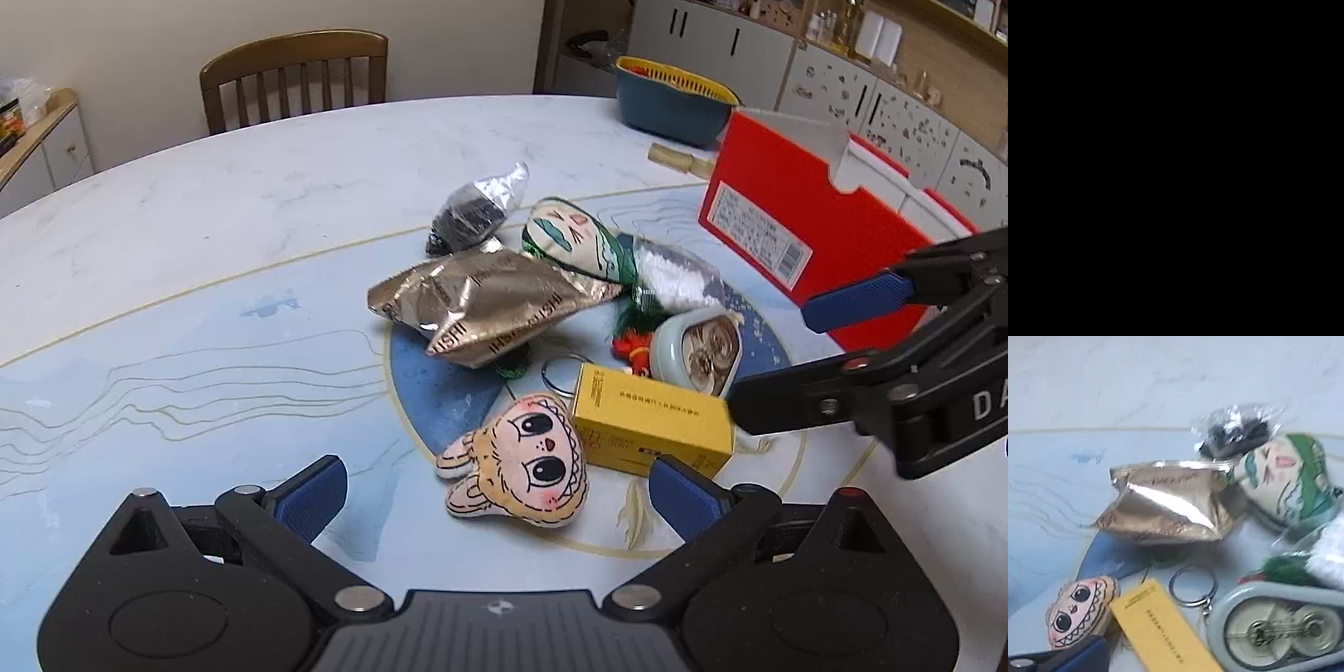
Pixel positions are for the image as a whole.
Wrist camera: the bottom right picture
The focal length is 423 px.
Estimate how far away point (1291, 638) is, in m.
0.209
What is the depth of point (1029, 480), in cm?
34.2
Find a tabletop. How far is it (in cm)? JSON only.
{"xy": [1134, 371], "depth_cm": 44.1}
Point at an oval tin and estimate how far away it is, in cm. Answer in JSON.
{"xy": [1287, 635], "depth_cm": 20.8}
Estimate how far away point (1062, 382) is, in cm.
45.3
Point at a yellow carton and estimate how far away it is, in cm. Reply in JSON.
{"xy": [1171, 655], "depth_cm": 19.6}
